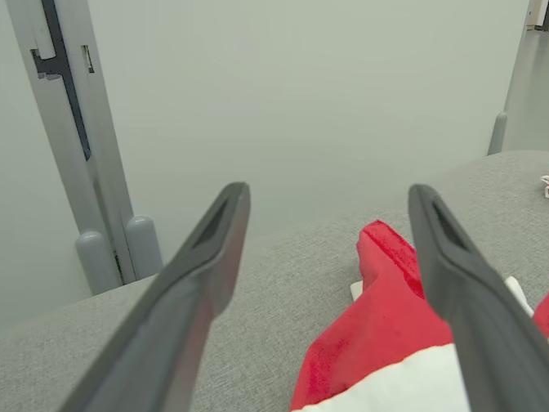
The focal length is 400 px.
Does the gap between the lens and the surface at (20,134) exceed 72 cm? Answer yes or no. No
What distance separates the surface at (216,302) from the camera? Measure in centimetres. 9 cm.
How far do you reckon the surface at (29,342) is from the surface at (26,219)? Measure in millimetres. That's roughly 329 mm.
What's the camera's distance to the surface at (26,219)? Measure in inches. Its depth is about 22 in.
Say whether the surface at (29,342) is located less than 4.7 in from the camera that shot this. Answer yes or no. No
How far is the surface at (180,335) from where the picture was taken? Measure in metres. It's roughly 0.07 m from the lens.
